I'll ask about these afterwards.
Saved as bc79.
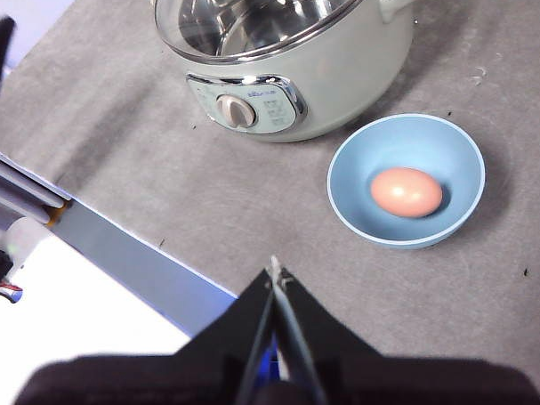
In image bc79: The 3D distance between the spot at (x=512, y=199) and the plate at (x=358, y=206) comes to thirteen centimetres.
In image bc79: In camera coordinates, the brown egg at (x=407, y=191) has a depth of thirty-three centimetres.
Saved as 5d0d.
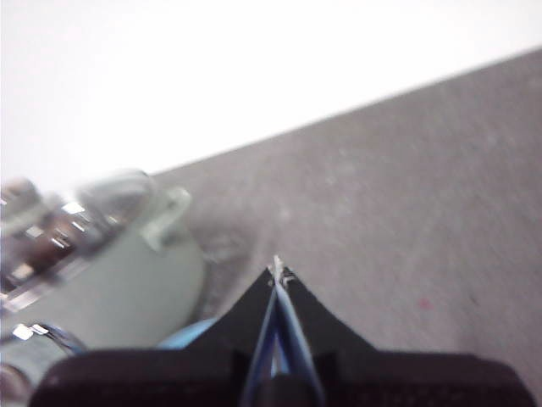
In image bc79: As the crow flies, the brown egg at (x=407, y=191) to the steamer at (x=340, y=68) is twelve centimetres.
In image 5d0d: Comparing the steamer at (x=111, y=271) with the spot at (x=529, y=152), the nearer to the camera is the steamer at (x=111, y=271).
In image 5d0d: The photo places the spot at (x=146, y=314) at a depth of thirty-four centimetres.
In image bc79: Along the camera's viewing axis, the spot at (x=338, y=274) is thirty-six centimetres out.
